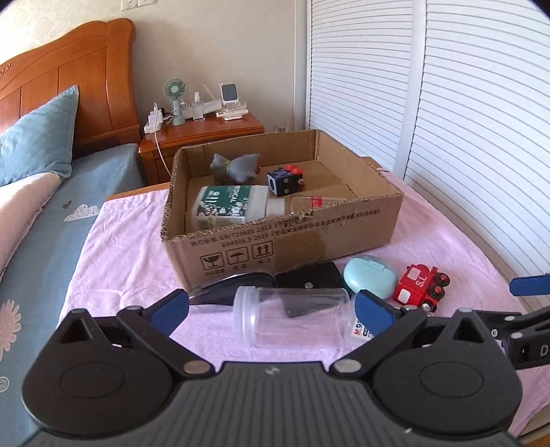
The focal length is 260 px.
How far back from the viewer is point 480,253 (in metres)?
0.27

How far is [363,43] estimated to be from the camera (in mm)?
663

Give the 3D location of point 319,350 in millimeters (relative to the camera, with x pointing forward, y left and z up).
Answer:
(205, -41, -104)

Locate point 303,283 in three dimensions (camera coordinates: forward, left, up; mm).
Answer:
(253, -32, -53)

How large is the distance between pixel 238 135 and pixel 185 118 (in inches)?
13.08

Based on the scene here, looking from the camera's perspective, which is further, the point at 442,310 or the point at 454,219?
the point at 454,219

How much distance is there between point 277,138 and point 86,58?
101.8 cm

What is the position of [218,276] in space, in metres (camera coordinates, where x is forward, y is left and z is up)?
(0.249, 0.053, -0.046)

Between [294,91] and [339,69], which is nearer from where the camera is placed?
[339,69]

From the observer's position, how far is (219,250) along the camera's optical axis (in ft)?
0.74

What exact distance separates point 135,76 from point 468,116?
126.3 centimetres

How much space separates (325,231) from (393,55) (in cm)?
67.4

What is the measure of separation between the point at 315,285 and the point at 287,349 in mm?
73

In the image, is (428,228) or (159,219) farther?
(159,219)

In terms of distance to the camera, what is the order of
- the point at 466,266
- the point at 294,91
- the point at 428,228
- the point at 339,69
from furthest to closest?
the point at 294,91 → the point at 339,69 → the point at 428,228 → the point at 466,266

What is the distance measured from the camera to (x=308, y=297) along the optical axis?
0.632ft

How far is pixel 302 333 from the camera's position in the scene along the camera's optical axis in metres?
0.22

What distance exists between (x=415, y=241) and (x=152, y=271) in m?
0.34

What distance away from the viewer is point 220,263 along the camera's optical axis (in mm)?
237

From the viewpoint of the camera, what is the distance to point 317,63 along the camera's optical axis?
101.1 cm

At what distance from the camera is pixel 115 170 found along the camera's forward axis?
2.341ft

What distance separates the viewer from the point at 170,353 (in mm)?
63

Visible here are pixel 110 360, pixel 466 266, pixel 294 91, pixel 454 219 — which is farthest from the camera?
pixel 294 91
